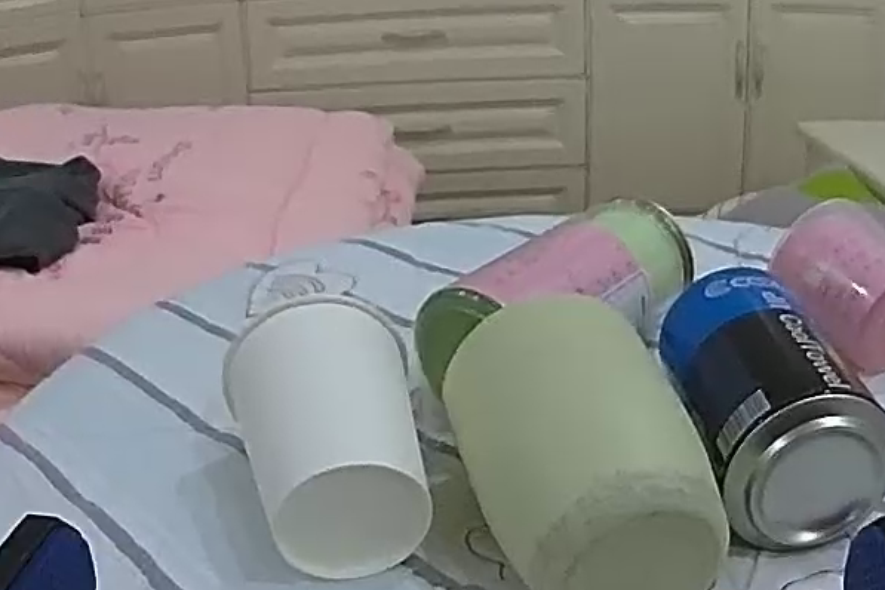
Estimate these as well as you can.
how wide is the white paper cup at [315, 378], more than 20 mm? Return a boolean. Answer: true
Determine whether the pink cup at [857, 277] or the white paper cup at [315, 378] is closer to the camera. Answer: the white paper cup
